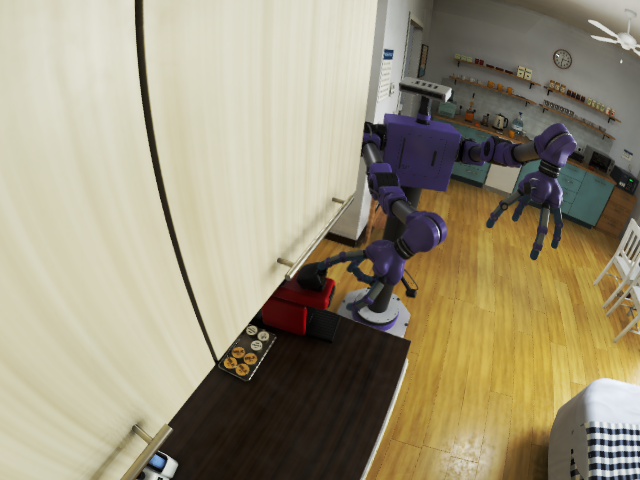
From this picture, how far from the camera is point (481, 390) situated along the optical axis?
1657 mm

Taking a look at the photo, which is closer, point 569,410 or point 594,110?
point 569,410

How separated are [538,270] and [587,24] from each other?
3.32m

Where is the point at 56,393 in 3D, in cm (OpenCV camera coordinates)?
(-18.5, 10.8, 13.7)

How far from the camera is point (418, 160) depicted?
51.47 inches

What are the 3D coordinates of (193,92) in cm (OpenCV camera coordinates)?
(-9.4, -11.0, 19.5)

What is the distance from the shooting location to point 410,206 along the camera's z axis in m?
0.86

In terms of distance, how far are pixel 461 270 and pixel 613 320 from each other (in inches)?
76.15

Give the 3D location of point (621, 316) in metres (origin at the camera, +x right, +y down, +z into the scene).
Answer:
(3.298, 0.837, 2.083)

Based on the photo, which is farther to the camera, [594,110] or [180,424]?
[594,110]

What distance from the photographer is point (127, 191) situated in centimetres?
17.2

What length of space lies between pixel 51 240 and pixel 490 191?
4.82 meters

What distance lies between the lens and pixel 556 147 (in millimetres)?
547

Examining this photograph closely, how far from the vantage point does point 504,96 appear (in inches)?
141.84

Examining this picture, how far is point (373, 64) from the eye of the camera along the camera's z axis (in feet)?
6.02

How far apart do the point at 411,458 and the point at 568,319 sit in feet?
6.66

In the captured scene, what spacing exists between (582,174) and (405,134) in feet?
12.73

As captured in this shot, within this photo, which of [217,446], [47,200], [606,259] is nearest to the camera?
[47,200]

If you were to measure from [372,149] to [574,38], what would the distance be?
175.08 inches

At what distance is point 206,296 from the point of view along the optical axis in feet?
0.96

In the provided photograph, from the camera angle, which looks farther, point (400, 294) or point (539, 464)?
point (400, 294)

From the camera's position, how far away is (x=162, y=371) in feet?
0.82

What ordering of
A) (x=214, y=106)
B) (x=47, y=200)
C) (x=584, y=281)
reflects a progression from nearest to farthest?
(x=47, y=200) < (x=214, y=106) < (x=584, y=281)
